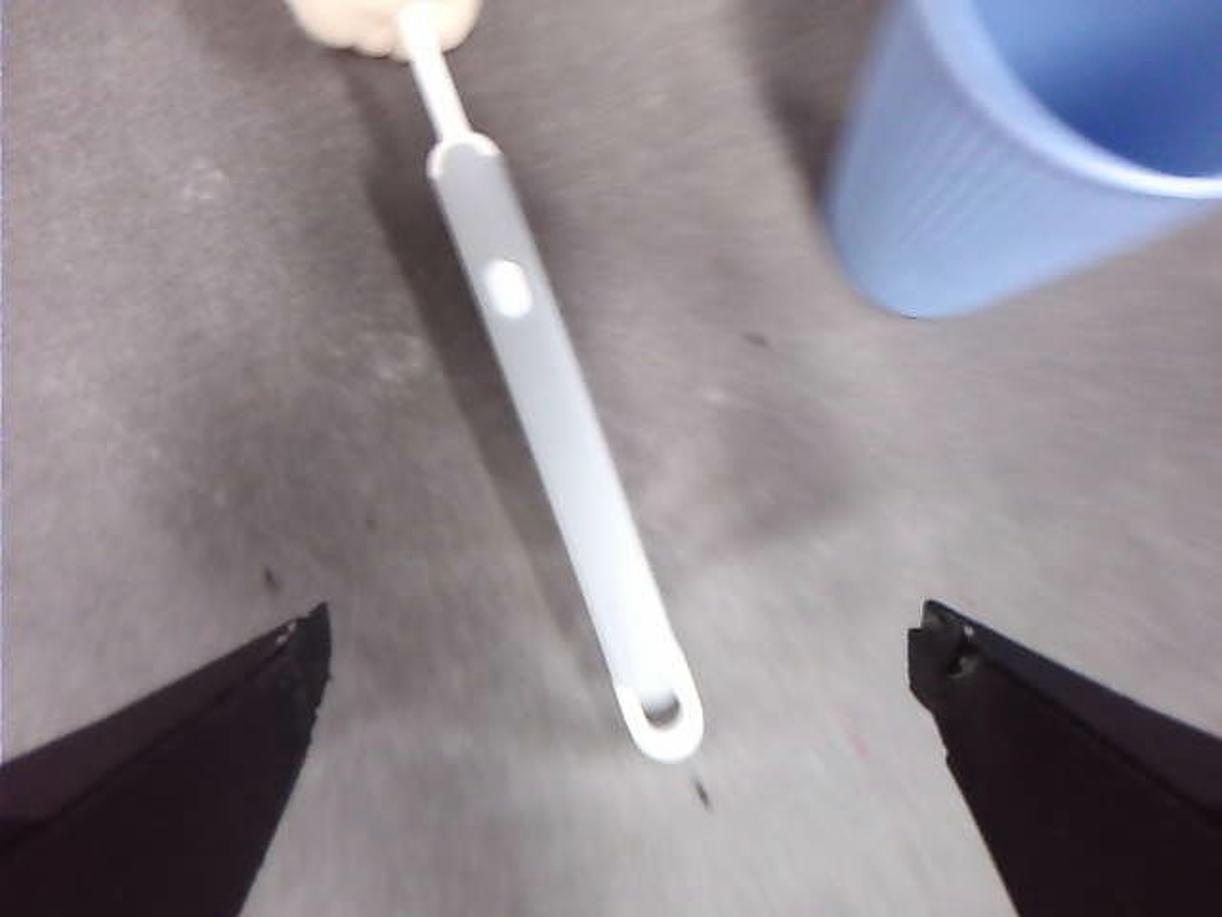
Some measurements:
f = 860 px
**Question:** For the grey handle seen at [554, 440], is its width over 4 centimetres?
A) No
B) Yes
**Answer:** A)

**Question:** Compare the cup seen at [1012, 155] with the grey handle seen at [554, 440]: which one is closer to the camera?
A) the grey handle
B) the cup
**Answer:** B)

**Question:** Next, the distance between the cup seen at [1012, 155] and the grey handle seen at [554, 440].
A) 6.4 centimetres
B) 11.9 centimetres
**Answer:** B)

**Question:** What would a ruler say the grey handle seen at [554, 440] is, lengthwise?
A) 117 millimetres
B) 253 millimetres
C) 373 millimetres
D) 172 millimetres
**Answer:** D)

